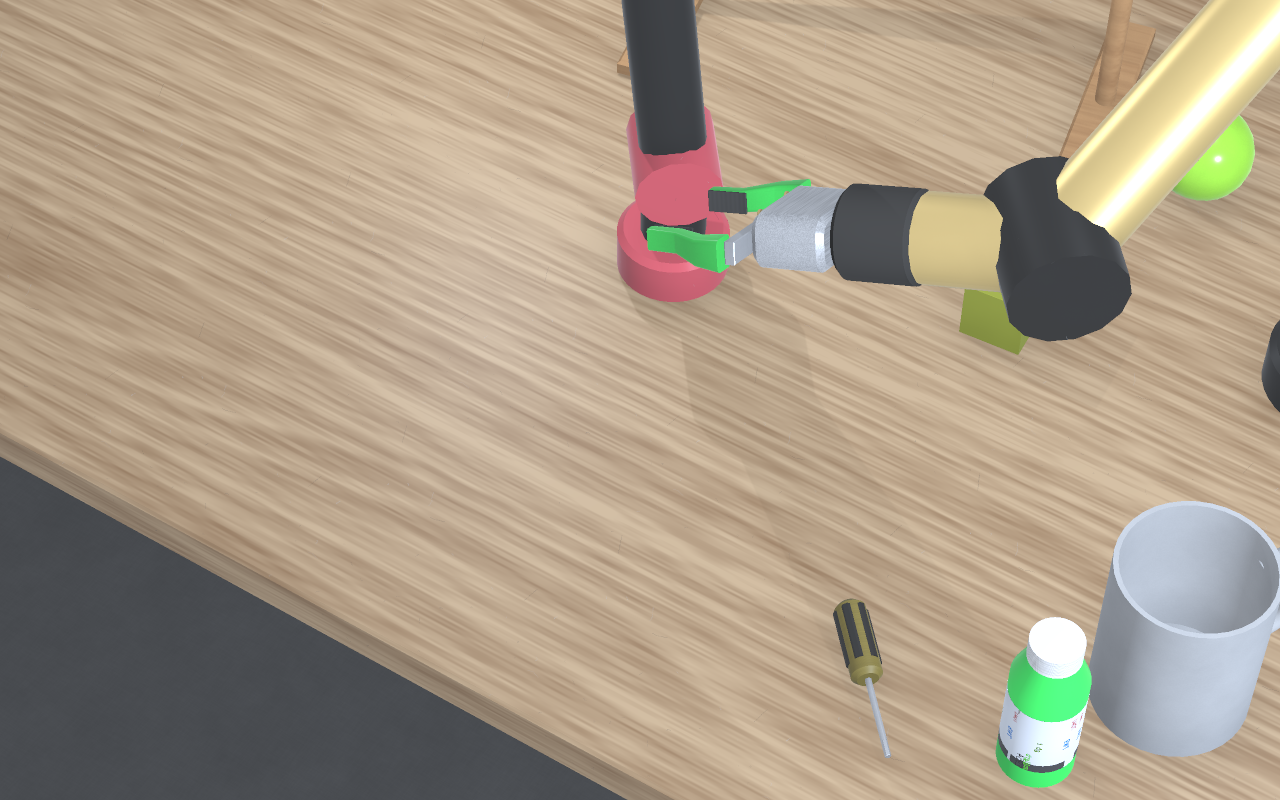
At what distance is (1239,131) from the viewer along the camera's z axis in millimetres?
1828

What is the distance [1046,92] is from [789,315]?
0.266m

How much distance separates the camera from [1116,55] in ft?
6.128

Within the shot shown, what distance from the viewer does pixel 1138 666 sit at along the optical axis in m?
1.546

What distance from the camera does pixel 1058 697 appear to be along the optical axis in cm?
151.8

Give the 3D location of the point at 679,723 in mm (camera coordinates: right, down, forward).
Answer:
(22, 179, 1605)

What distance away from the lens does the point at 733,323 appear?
1795mm

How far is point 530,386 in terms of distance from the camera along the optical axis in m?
1.761

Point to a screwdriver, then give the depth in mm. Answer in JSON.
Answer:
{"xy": [861, 653], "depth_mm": 1612}

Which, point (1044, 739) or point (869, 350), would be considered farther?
point (869, 350)

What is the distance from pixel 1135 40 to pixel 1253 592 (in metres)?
0.500

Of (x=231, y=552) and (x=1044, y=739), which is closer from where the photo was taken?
(x=1044, y=739)

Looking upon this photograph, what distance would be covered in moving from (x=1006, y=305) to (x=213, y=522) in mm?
507

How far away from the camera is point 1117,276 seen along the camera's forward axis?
1.451 m

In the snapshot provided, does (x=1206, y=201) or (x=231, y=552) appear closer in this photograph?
(x=231, y=552)

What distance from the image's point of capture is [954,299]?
180.9 cm

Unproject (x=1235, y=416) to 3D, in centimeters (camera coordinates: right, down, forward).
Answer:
(35.9, 1.0, 174.9)

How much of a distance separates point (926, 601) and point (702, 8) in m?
0.512
